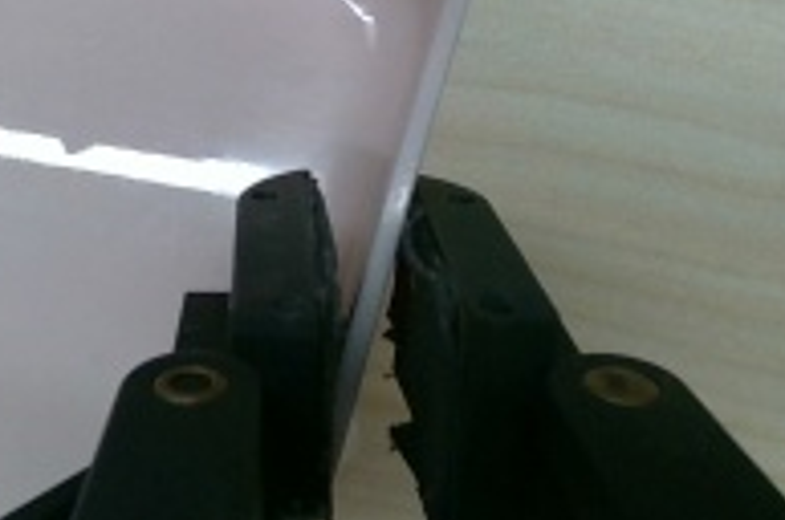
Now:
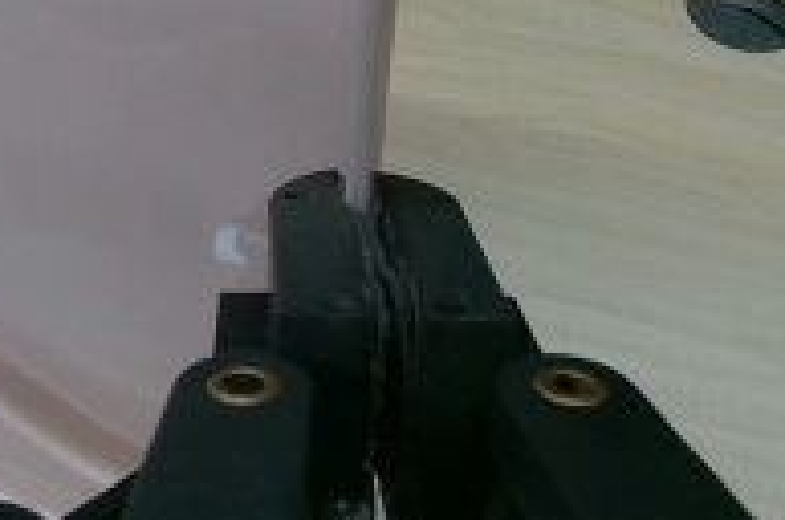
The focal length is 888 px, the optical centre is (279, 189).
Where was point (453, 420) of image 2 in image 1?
on the gripper
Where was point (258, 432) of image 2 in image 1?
on the gripper
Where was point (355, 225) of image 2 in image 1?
on the gripper
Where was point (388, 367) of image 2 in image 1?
on the gripper
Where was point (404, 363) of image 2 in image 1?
on the gripper
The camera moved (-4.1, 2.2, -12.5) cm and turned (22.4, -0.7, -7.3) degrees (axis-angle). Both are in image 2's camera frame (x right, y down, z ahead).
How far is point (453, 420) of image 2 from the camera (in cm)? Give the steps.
Same point in image 1: it moves with the camera, so can't triangulate
Depth by eye: about 7.7 cm
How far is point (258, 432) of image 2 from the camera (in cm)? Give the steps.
Same point in image 1: it moves with the camera, so can't triangulate
Depth by eye: about 6.5 cm
